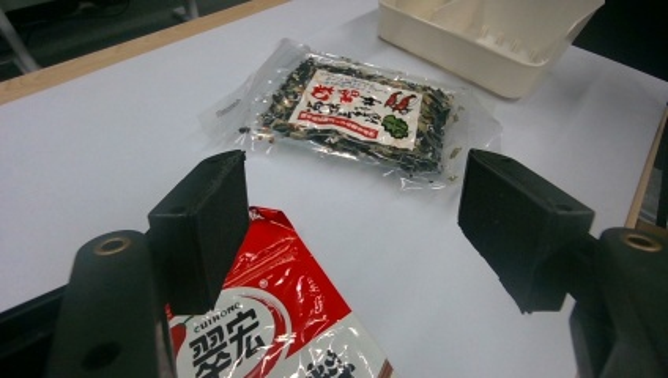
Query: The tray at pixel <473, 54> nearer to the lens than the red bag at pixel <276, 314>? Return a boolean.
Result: False
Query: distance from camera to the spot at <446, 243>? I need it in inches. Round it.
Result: The camera is 11 inches from the spot at <446, 243>.
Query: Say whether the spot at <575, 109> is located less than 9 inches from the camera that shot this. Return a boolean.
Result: False
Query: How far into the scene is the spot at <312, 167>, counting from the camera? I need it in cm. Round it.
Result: About 31 centimeters.
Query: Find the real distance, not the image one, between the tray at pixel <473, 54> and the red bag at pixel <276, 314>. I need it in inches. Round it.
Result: Roughly 14 inches.
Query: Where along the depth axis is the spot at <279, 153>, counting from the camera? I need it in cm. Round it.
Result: Approximately 32 centimeters.
